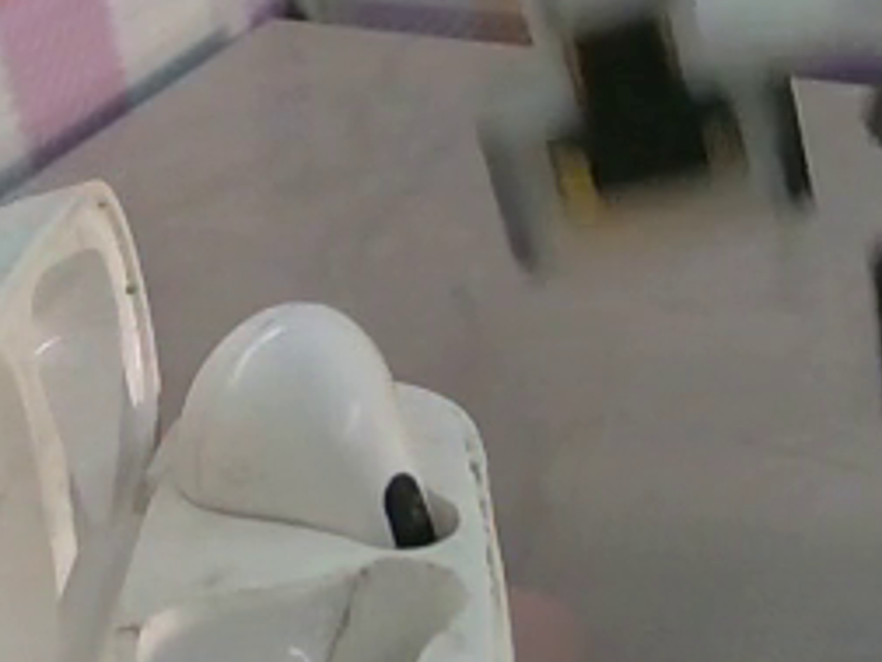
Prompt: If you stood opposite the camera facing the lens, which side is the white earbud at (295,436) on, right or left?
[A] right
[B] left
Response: [A]

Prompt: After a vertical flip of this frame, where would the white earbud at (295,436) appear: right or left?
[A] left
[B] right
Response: [A]

